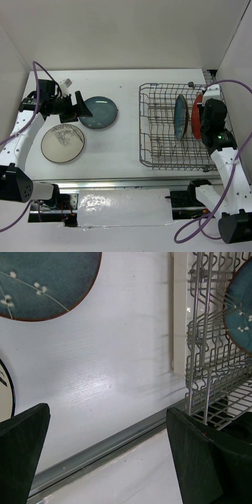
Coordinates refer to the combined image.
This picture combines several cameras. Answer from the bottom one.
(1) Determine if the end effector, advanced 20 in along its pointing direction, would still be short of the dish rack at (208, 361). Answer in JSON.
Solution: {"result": false}
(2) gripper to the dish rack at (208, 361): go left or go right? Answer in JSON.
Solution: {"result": "right"}
